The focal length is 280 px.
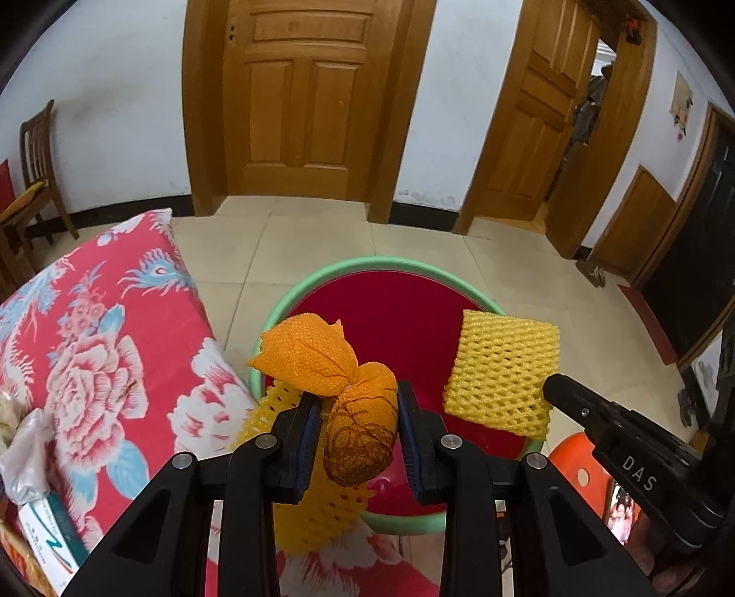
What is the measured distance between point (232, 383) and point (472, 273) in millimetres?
1216

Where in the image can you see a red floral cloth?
(92, 345)

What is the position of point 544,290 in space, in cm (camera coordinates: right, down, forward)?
(94.0, -12.4, 124.0)

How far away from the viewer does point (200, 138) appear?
36.63 inches

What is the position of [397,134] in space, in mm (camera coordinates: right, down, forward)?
(151, -749, 1006)

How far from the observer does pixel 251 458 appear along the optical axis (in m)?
0.065

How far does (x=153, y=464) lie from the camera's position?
4.44 inches

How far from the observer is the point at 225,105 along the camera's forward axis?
0.980 metres

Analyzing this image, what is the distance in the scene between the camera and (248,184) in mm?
1327

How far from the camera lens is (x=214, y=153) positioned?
1.083 m

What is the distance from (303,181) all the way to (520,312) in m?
1.237

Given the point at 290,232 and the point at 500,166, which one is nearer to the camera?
the point at 290,232

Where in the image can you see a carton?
(49,542)

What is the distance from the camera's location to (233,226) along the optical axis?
47.05 inches

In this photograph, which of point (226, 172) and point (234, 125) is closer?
point (234, 125)

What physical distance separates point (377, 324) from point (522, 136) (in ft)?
5.477

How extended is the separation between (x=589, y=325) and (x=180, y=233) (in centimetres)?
210.5

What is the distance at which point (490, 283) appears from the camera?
1.181 metres

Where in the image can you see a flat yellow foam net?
(506, 372)

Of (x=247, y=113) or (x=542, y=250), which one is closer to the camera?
(x=247, y=113)
